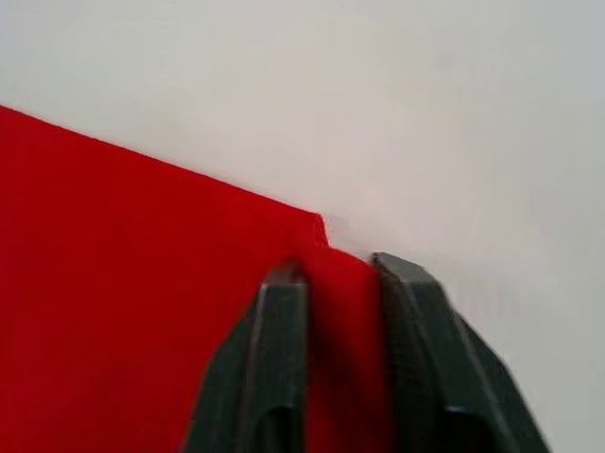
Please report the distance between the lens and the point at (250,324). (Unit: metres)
It's 0.070 metres away.

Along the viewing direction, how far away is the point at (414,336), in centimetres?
6.5 centimetres or so.

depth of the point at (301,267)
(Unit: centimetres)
9.1 centimetres or so.

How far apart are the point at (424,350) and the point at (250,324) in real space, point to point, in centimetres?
Approximately 2.8 centimetres.

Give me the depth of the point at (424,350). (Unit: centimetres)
Approximately 6.2 centimetres.

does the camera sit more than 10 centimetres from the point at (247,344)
no

